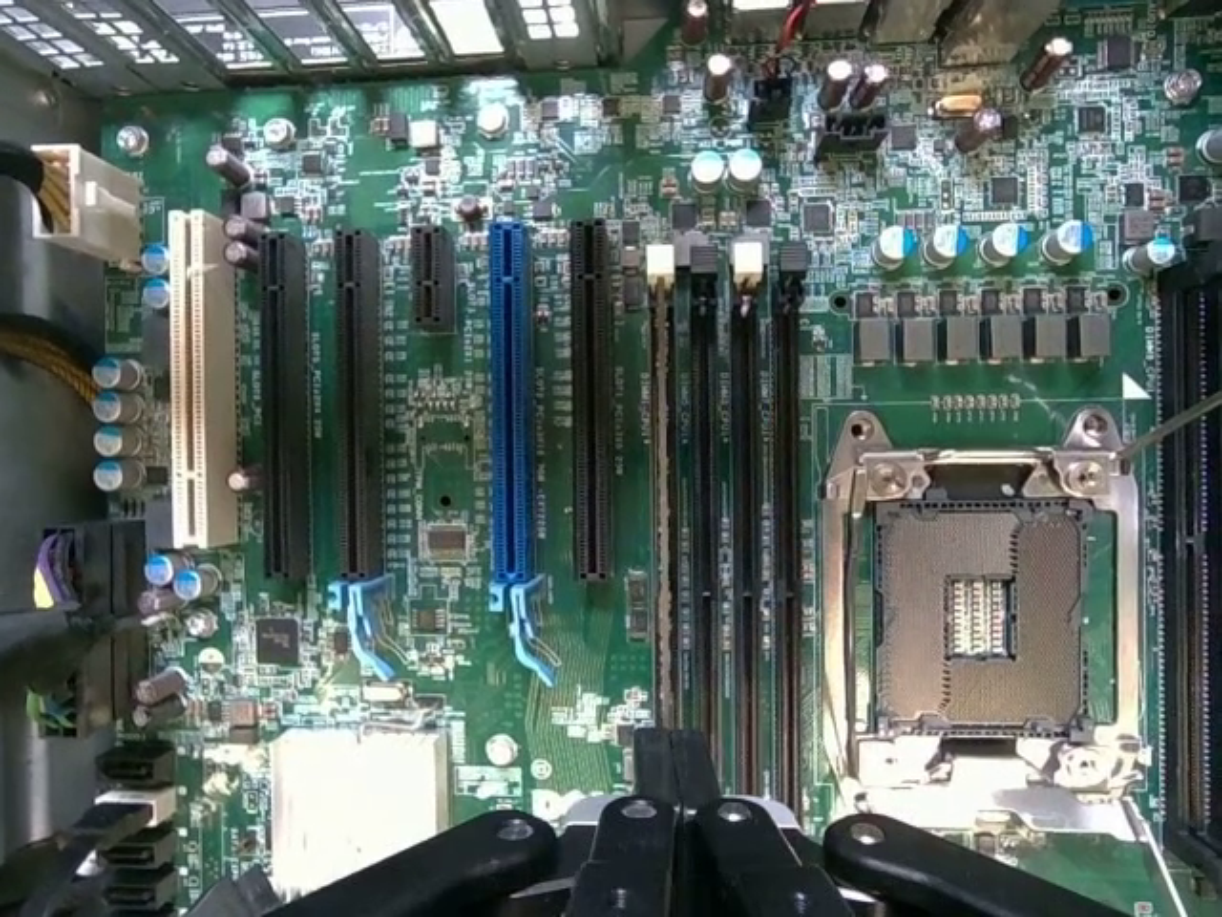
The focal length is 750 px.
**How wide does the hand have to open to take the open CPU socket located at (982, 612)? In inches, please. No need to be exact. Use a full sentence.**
Width-wise, the open CPU socket located at (982, 612) comes in at 3 in.

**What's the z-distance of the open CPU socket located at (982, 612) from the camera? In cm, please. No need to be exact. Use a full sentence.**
The open CPU socket located at (982, 612) lies at roughly 19 cm from the camera.

